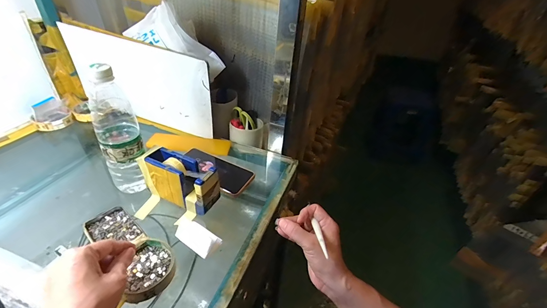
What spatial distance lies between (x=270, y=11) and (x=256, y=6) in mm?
35

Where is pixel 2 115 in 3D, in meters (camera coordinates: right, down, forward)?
(-0.642, -0.092, 0.627)

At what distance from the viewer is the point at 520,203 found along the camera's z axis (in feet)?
3.361

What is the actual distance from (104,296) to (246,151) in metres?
0.425

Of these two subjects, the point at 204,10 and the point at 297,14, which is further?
the point at 204,10

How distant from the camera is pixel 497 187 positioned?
1.062 m

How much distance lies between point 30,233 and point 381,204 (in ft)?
5.429

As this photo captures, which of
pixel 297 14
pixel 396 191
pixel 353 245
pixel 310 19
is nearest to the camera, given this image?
pixel 297 14

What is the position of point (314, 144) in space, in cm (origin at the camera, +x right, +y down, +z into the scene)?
(18.9, -4.3, 121.1)

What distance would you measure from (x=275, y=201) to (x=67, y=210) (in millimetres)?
556

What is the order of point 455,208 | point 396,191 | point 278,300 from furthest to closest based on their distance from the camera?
point 396,191
point 455,208
point 278,300

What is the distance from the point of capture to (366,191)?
166.5 centimetres

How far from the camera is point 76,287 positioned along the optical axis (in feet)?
0.785

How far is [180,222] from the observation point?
0.428 meters

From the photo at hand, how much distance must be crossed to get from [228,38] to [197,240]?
47.3cm

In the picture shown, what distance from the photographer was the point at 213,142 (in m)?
0.643

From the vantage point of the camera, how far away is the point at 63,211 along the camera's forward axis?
67.1cm

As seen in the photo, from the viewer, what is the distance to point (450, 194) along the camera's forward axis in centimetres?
150.3

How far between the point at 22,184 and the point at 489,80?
7.374 ft

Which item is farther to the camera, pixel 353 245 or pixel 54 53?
pixel 353 245

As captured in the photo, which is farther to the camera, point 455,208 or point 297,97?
point 455,208

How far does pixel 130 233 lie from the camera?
16.43 inches

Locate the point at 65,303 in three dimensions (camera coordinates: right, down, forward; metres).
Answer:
(-0.181, 0.129, 0.230)
